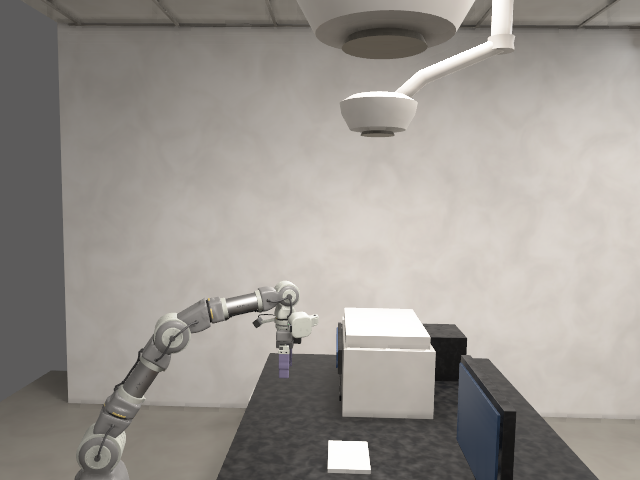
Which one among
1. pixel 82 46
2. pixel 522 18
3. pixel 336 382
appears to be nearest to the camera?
pixel 336 382

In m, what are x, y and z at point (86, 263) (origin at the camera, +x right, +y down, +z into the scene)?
(-1.989, 0.200, 4.405)

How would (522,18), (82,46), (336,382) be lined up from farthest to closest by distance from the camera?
1. (82,46)
2. (522,18)
3. (336,382)

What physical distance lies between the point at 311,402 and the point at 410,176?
228.6 centimetres

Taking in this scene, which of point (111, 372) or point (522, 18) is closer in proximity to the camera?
point (522, 18)

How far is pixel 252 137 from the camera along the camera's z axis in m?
4.26

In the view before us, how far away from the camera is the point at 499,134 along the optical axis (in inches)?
165.21

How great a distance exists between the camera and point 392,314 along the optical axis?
9.257ft

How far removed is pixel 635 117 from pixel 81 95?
4.51 meters

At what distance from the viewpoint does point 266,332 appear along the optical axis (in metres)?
4.41

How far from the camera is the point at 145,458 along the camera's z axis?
3610 mm

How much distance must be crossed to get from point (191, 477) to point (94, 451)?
225.5 centimetres

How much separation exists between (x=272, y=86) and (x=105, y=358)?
8.931 ft

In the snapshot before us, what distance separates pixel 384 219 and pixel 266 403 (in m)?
2.15

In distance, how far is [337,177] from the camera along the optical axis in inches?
168.12

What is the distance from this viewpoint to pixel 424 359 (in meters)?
2.37

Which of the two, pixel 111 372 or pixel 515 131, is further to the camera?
pixel 111 372

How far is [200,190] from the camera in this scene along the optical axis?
4.32 m

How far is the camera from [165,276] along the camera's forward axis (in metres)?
4.39

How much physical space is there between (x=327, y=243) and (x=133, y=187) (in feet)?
5.55

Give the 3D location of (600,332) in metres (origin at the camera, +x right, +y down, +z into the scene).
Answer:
(2.339, 0.771, 4.313)

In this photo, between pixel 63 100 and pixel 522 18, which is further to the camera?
pixel 63 100

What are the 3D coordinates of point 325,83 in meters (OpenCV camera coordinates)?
(0.045, -1.273, 4.206)
